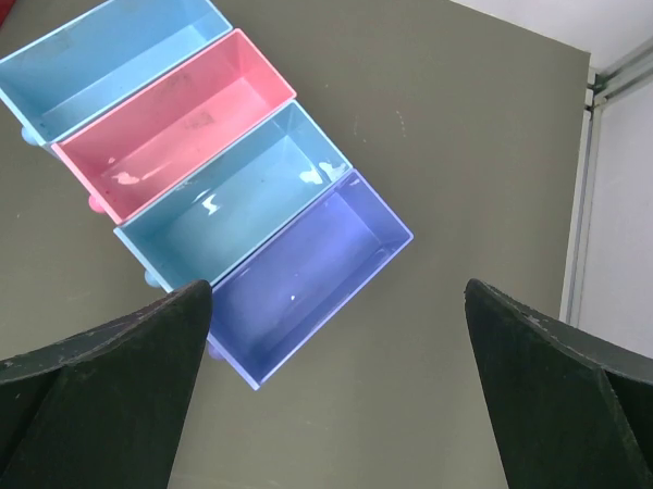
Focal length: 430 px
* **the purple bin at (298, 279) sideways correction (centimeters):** left 4.1
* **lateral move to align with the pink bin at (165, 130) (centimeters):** left 16.0
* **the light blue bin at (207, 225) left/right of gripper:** left
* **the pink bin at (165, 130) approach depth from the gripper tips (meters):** 0.237
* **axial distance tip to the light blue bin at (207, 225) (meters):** 0.167
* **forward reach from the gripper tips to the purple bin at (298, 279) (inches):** 5.3
